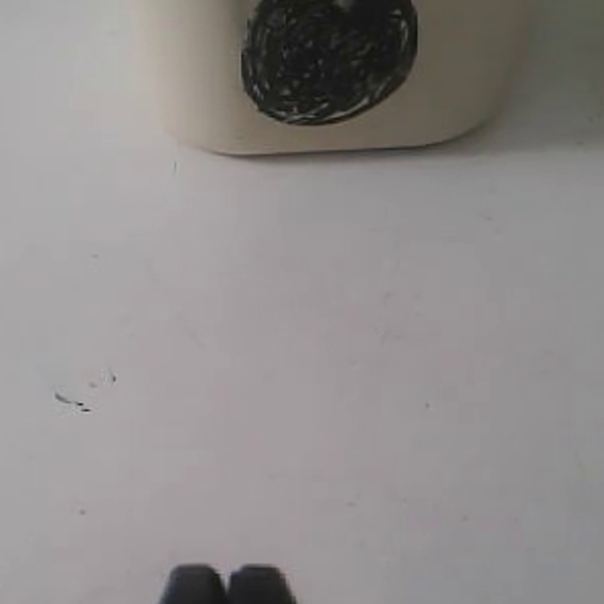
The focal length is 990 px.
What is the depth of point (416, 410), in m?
0.315
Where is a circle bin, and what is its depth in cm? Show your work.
Pixel: (337, 53)
Edges: (144, 42), (521, 42)
Size in the image = 521 − 144 = 377 px
Real size ≈ 15.3 cm
Distance = focal length × real size / size in the image = 990 × 15.3 / 377 = 40.2 cm
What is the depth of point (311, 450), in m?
0.304
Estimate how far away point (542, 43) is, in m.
0.493
